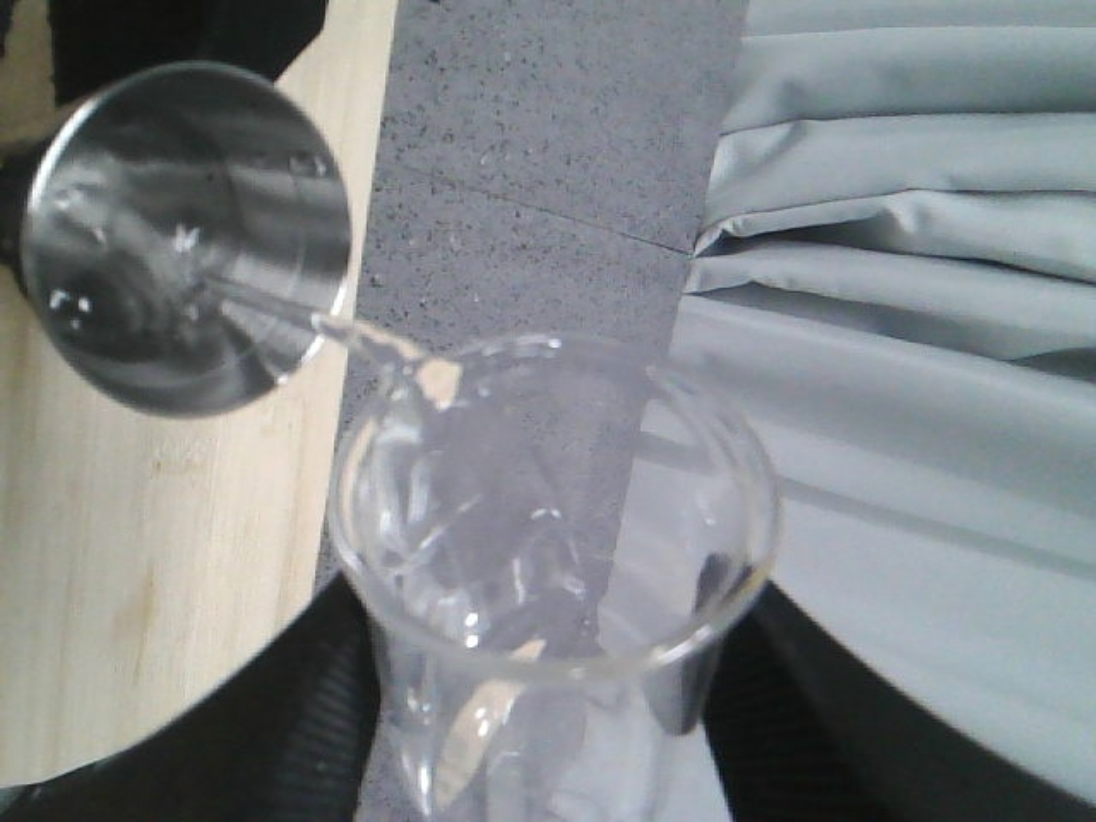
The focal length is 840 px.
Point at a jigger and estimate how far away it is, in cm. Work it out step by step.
Pixel: (189, 175)
Edge pixels: (99, 92), (274, 386)
Apparent size = sqrt((274 - 99)^2 + (386 - 92)^2) = 342 px
Actual size: about 4.4 cm
Distance = focal length * actual size / apparent size = 840 * 4.4 / 342 = 10.8 cm
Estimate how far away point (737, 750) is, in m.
0.100
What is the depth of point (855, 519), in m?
0.577
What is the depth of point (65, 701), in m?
0.259
